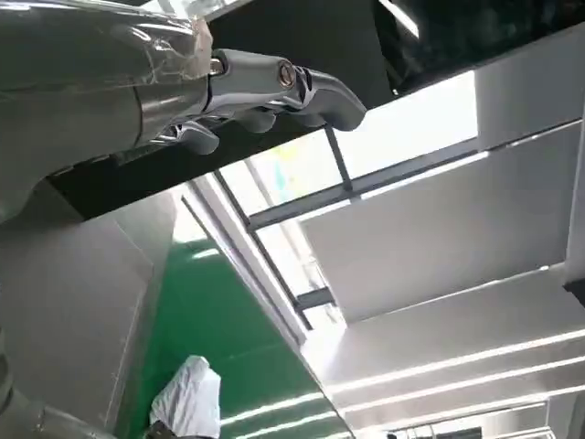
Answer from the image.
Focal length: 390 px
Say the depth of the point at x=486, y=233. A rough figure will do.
Around 293 centimetres.
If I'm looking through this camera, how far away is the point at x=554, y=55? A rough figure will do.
218 centimetres.
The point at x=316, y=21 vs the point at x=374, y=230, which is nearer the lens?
The point at x=316, y=21 is closer to the camera.
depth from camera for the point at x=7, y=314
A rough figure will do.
It's roughly 33 centimetres from the lens.
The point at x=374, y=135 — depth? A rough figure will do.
Somewhere near 266 centimetres.
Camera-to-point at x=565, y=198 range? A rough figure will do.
279 centimetres from the camera.
